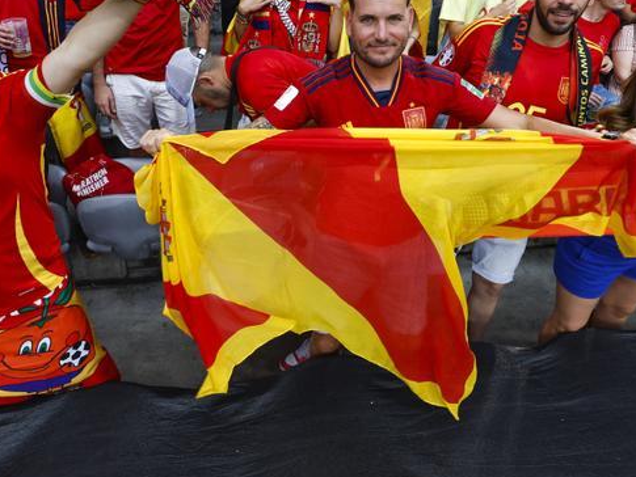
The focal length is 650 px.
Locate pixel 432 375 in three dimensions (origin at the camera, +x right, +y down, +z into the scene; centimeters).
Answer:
(46, 54, 276)

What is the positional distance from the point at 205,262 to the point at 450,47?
8.00ft

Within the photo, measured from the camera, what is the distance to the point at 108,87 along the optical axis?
13.6 feet

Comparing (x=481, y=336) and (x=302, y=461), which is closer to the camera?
(x=302, y=461)

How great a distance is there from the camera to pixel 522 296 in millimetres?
4595

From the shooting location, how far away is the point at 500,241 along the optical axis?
135 inches

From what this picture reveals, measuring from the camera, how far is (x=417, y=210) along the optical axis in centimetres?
270

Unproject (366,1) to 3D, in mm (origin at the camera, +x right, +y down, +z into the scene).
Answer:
(216, -1069, 2836)

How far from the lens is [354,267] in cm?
279

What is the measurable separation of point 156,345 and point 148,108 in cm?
155

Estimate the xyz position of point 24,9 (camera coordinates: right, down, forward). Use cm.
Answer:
(-181, -141, 382)

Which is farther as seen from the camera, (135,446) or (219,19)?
(219,19)

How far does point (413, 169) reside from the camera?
267 centimetres

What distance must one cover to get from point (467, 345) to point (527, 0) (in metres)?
3.02

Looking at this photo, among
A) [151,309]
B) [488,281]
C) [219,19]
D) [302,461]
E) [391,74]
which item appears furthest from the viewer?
[219,19]

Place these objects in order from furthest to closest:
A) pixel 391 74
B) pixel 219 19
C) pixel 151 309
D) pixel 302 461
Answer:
pixel 219 19 → pixel 151 309 → pixel 391 74 → pixel 302 461

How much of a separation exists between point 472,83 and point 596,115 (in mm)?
700

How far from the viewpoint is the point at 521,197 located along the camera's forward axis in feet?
9.21

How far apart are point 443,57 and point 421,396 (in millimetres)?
2389

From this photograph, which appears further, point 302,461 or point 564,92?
point 564,92

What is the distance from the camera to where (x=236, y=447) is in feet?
8.51

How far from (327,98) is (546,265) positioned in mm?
2545

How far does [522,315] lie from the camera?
14.7 ft
